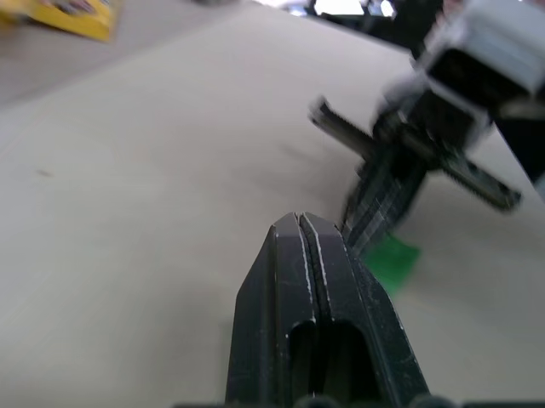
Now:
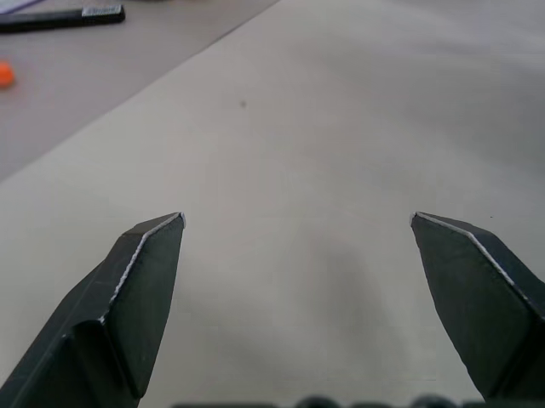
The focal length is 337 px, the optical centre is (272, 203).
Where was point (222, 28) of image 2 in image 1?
[59, 82]
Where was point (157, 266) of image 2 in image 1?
on the gripper
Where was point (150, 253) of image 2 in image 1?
on the gripper
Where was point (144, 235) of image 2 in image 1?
on the gripper
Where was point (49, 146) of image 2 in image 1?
out of view
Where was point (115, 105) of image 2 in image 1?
out of view
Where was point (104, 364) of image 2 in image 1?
on the gripper
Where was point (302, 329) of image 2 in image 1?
out of view
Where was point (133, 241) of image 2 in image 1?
on the gripper
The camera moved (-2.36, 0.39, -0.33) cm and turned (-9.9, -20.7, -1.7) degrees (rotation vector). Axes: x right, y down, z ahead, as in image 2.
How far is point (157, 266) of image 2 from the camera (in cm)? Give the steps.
In image 1: it moves with the camera, so can't triangulate
Depth ≈ 7.8 cm
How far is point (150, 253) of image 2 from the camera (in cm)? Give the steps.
In image 1: it moves with the camera, so can't triangulate
Depth ≈ 7.4 cm
